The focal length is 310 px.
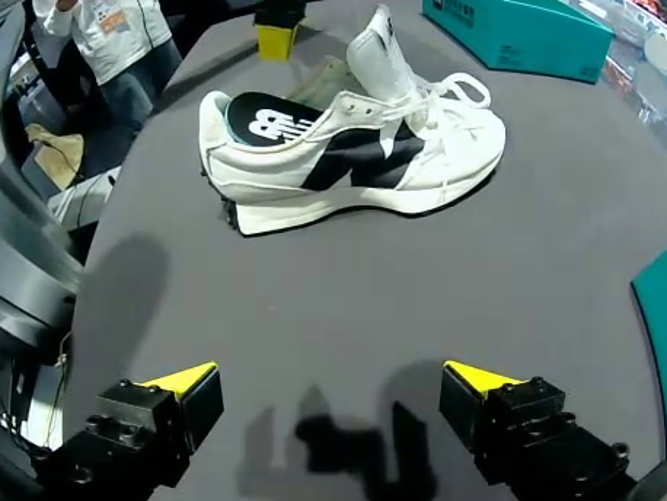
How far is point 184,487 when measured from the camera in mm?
168

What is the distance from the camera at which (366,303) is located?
0.236m

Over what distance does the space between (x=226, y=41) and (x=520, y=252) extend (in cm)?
79.4

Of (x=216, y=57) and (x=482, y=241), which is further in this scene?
(x=216, y=57)

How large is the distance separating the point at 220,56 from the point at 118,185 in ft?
1.322

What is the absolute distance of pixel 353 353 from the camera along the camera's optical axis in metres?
0.218

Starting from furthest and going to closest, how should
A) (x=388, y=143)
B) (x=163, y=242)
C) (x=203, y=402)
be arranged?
(x=163, y=242) > (x=388, y=143) > (x=203, y=402)

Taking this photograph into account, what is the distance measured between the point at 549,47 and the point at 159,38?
3.835 feet

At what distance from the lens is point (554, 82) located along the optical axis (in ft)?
1.311

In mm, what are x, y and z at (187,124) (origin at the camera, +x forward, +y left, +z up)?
(414, 227, 197)

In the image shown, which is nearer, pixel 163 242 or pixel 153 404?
pixel 153 404

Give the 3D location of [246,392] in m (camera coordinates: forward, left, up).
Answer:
(0.209, 0.065, -0.107)

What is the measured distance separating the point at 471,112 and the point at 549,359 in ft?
0.733

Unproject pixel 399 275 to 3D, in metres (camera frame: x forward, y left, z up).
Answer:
(0.246, -0.054, -0.020)

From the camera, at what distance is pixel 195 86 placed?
1.604 feet

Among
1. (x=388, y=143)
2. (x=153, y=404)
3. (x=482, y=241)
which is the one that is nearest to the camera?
(x=153, y=404)

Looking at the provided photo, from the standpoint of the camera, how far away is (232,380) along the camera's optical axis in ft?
0.704

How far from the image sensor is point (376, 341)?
22.0cm

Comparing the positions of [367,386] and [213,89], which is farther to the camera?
[213,89]

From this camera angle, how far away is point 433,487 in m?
0.157

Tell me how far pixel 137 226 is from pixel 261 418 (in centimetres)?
26.3

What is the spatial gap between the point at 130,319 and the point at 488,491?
0.342 meters

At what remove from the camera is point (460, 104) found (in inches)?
9.53
